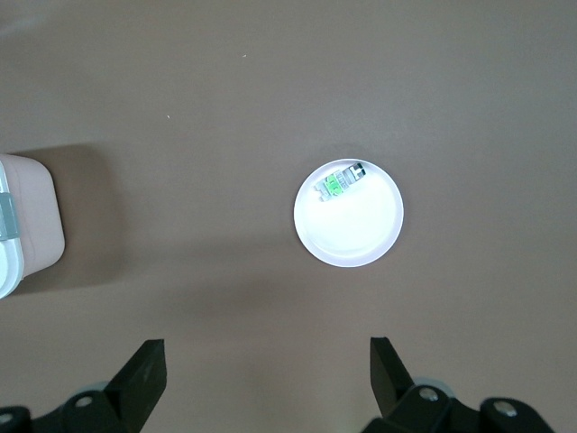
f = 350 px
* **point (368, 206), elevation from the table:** 0.00 m.
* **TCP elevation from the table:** 0.45 m.
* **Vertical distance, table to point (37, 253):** 0.09 m.
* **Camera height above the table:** 0.61 m.
